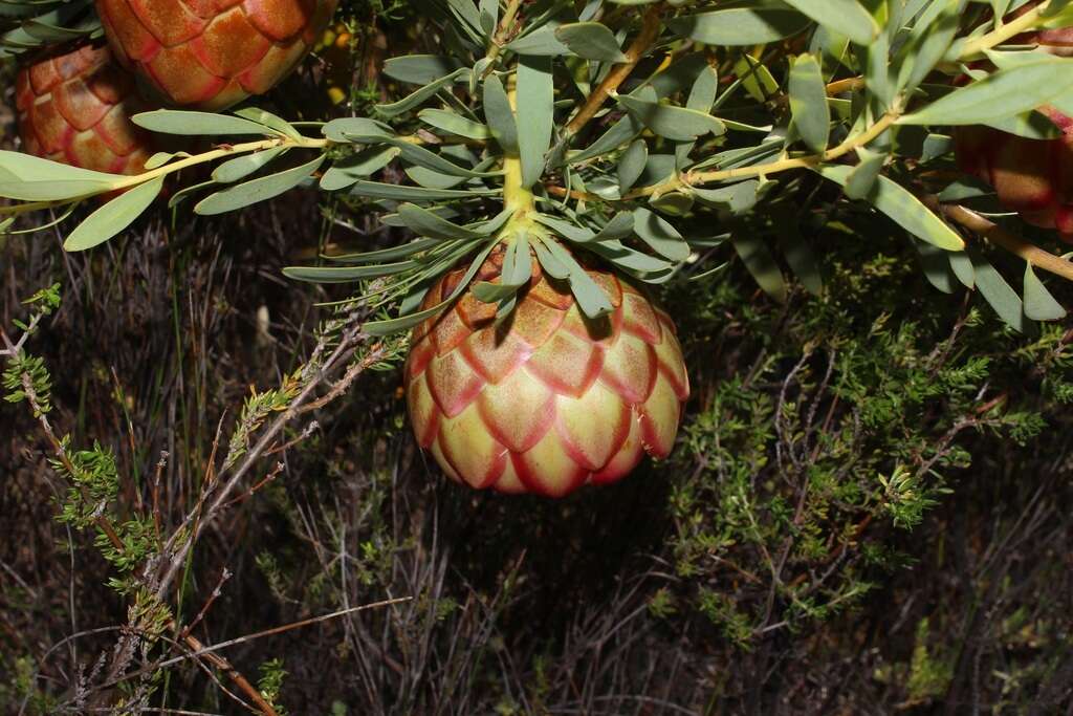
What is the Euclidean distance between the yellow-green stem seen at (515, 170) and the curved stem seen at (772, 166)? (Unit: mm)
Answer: About 68 mm.
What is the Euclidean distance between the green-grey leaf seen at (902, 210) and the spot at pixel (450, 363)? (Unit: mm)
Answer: About 108 mm.
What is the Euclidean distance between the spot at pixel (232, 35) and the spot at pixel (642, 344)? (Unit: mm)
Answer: About 118 mm.
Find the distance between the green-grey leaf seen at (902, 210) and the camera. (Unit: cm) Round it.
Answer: About 33 cm.
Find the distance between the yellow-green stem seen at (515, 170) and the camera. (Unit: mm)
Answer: About 372 mm.
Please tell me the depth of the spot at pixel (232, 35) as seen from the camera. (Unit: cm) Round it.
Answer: About 35 cm.
